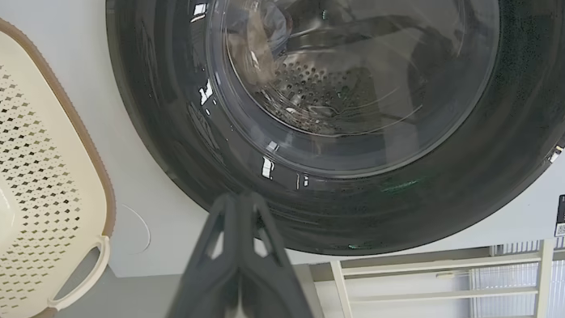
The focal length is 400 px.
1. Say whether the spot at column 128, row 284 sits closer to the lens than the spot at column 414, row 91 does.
nope
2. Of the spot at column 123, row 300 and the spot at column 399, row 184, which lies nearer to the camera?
The spot at column 399, row 184 sits closer.
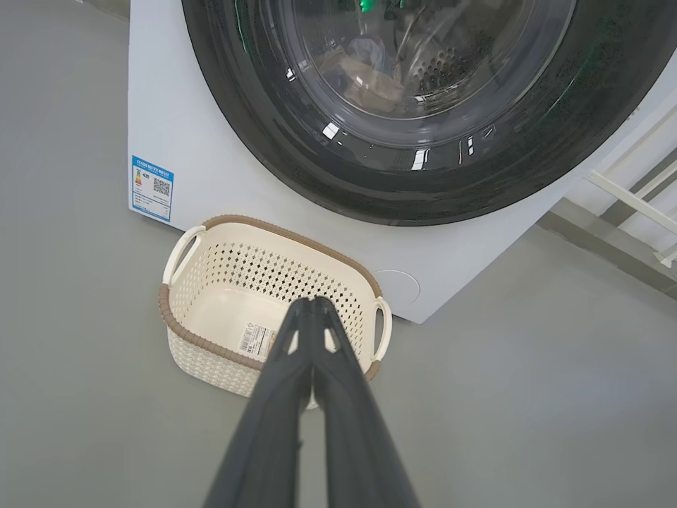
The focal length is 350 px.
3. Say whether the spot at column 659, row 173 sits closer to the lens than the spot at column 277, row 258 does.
nope
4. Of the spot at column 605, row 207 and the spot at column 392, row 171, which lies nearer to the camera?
The spot at column 392, row 171 sits closer.
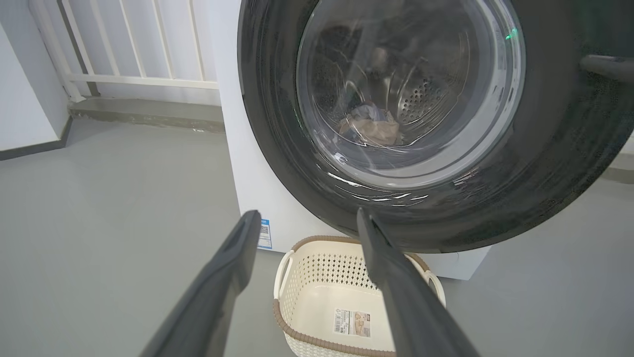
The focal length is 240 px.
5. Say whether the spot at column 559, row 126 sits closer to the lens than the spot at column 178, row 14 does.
yep
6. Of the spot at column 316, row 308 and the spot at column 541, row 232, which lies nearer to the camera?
The spot at column 316, row 308 sits closer.
